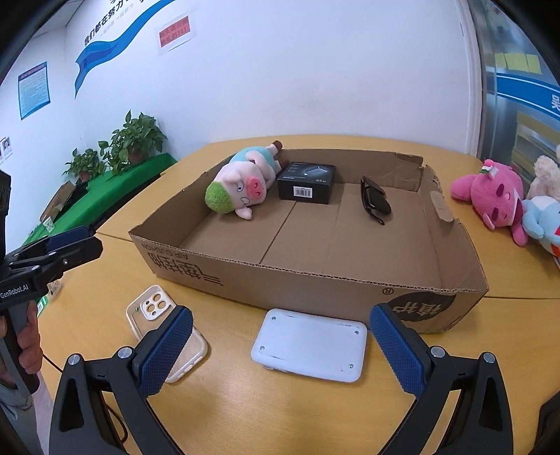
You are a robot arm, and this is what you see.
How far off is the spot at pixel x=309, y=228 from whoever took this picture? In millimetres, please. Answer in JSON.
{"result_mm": 346}

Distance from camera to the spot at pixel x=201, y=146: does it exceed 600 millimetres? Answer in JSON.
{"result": true}

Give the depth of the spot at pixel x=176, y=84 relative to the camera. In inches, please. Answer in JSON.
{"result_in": 32.8}

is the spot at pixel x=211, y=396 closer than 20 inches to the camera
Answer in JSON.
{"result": true}

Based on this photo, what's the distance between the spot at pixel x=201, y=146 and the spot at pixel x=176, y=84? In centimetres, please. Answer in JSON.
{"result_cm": 42.1}

